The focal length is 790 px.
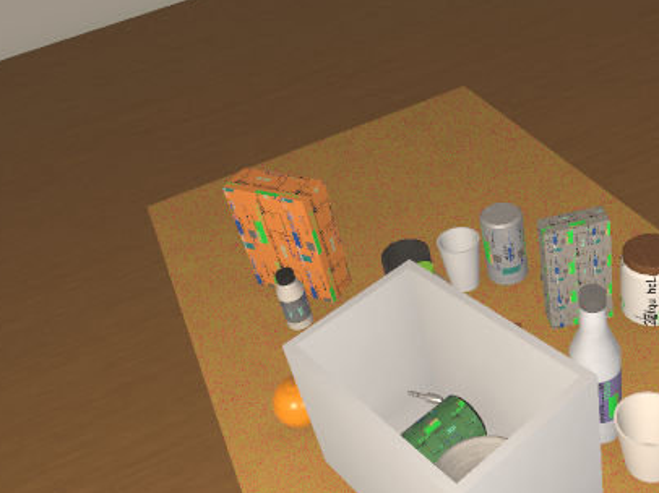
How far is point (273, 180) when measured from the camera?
1260 millimetres

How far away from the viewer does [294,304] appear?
1250 mm

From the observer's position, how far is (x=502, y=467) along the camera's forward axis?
746 millimetres

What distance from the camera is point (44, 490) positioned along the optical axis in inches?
83.15

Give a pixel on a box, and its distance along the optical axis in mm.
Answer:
(289, 231), 1255 mm

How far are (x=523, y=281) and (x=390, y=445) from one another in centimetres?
53.7

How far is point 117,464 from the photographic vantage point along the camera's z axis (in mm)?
2120

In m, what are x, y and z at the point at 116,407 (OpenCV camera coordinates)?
(-0.599, 0.455, 2.289)

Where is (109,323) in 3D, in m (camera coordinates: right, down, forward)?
(-0.704, 0.247, 2.604)

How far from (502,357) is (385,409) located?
229mm

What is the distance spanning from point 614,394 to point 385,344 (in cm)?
29.1

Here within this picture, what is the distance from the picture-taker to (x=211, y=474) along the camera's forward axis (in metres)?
2.017

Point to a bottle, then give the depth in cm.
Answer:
[292, 299], 124.4 cm

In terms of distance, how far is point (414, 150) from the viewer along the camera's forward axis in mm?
1637

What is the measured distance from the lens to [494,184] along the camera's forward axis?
1475mm

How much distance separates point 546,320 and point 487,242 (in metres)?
0.148
